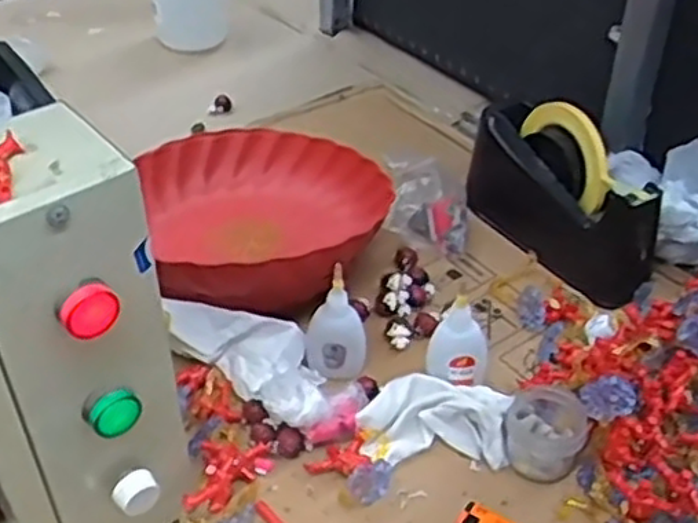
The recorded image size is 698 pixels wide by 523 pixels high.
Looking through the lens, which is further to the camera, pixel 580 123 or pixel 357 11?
pixel 357 11

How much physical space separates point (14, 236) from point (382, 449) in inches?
12.96

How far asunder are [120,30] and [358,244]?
25.11 inches

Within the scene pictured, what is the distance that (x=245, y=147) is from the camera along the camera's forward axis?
2.725 feet

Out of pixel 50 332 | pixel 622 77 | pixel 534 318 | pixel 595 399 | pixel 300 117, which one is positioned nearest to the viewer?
pixel 50 332

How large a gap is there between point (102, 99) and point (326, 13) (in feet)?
1.033

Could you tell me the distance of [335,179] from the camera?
78.6 cm

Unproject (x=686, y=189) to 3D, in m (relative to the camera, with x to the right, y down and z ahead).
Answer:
(0.301, -0.065, 0.768)

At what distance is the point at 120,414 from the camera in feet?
1.507

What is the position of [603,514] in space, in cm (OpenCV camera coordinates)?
(17.1, 17.0, 57.8)

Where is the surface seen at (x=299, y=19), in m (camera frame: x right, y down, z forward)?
(-0.068, -0.332, 1.171)

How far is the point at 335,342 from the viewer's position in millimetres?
654

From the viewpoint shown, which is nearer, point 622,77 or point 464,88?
point 622,77

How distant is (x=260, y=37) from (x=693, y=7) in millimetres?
597

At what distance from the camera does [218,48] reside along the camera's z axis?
111.3 centimetres

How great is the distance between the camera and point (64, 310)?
1.315ft

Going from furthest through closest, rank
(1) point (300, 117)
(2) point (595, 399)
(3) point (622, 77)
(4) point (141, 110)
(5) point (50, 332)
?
(4) point (141, 110) → (1) point (300, 117) → (3) point (622, 77) → (2) point (595, 399) → (5) point (50, 332)

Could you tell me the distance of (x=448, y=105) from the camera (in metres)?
1.006

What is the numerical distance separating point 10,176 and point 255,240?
0.371m

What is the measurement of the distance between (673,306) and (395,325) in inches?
9.31

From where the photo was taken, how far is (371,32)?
1120mm

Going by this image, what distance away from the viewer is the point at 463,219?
79.3cm

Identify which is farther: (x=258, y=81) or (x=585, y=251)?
(x=258, y=81)
